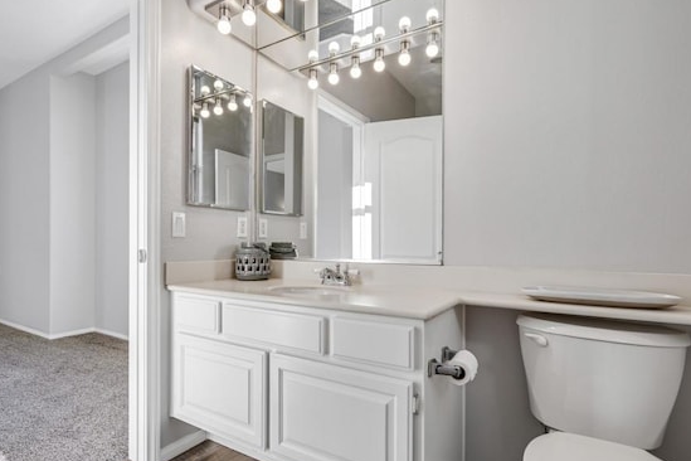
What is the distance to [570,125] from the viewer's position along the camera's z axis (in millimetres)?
1399

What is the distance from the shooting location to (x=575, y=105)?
1.39 m

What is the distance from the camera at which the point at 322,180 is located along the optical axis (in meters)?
2.03

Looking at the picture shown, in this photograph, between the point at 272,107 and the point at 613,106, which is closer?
the point at 613,106

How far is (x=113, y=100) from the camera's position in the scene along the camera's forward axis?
3.52m

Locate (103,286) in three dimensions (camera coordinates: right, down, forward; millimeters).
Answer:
(-2382, 552, 3584)

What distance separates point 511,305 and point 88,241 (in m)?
3.90

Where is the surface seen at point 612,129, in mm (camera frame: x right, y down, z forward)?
(895, -340, 1342)

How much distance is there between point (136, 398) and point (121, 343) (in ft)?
6.79

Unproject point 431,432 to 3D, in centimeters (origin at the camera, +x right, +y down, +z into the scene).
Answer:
(26, 62, 115)

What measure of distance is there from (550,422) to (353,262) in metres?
0.96

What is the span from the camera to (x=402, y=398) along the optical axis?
111 centimetres

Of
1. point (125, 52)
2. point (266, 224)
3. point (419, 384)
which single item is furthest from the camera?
point (125, 52)

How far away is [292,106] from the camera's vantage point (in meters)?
2.15

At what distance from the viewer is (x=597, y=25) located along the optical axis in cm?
137

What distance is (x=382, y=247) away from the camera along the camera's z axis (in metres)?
1.76

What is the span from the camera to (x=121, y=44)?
3.00 m

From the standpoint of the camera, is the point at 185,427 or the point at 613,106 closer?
the point at 613,106

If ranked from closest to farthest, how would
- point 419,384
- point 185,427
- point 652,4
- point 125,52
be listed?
point 419,384 < point 652,4 < point 185,427 < point 125,52

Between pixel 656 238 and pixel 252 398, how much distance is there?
1.49m

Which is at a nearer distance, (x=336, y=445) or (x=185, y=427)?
(x=336, y=445)

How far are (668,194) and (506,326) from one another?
26.2 inches

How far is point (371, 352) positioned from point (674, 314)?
0.82m
